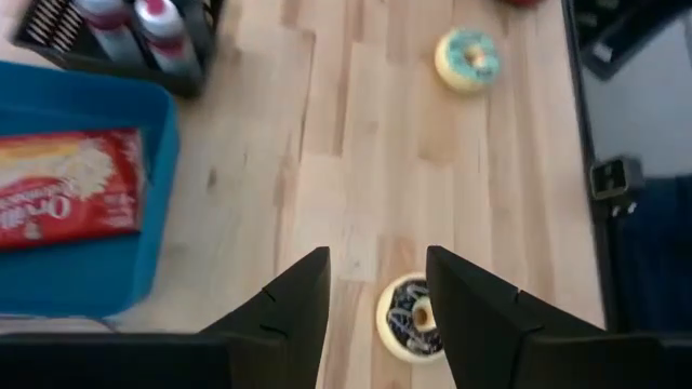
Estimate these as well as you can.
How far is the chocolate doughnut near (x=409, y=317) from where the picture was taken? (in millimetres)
320 millimetres.
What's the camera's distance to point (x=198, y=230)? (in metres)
0.329 metres.
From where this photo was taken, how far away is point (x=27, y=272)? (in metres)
0.289 metres.
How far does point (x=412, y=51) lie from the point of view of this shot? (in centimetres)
44.1 centimetres.
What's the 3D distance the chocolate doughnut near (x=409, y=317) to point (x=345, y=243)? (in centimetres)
9.3 centimetres.
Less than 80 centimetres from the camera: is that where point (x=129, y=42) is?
Yep.
